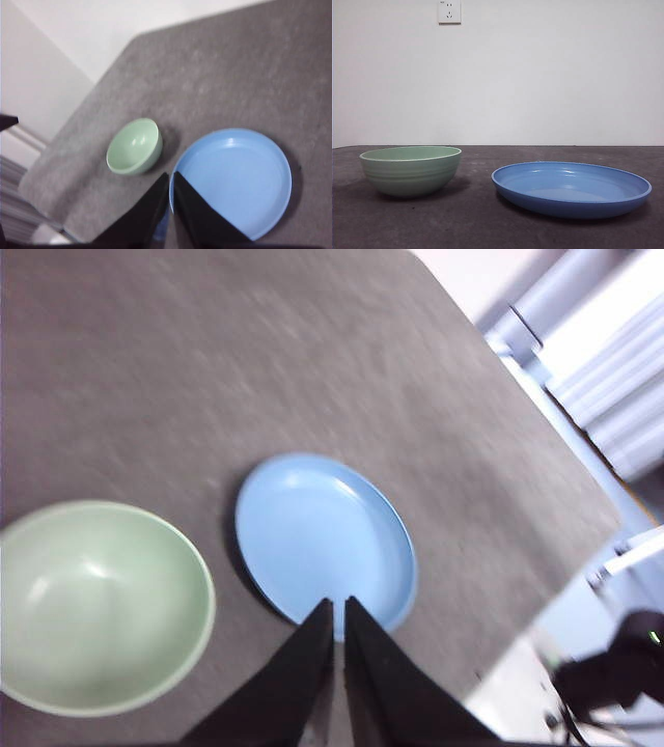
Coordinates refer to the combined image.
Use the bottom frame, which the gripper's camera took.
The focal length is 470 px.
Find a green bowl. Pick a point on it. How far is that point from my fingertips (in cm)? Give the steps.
Where the fingertips would meet: at (343, 611), depth: about 12.3 cm
Green bowl: at (97, 606), depth: about 33.5 cm
Ahead = object depth - fingertip depth = 33.5 - 12.3 = 21.2 cm
Right of the fingertips: about -17.2 cm
Down from the fingertips: about 4.7 cm
Straight-line distance = sqrt(ahead^2 + right^2 + down^2) = sqrt(21.2^2 + (-17.2)^2 + 4.7^2) = 27.7 cm
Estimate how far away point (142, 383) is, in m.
0.472
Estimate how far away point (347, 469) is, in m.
0.540
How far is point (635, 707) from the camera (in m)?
0.486
